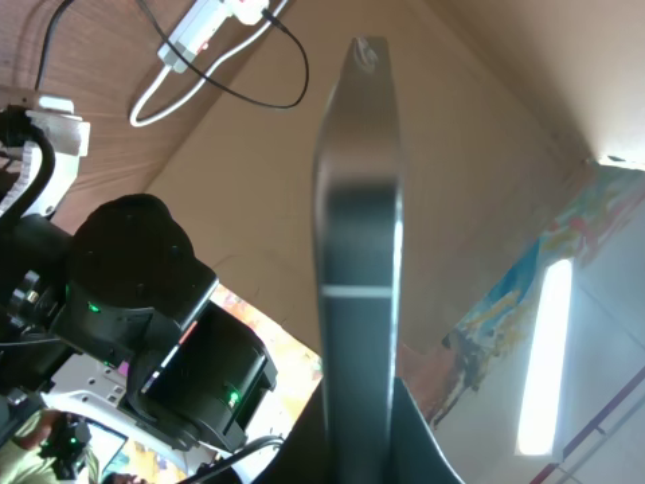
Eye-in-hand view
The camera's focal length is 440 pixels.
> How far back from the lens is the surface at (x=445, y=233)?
It's 1.024 m away.
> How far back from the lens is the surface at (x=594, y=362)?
It's 2.421 m away.
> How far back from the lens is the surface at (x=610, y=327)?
It's 2.433 m away.
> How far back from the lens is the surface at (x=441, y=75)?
It's 0.925 m away.
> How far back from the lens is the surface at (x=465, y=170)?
It's 0.983 m away.
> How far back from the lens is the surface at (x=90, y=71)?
It's 0.445 m away.
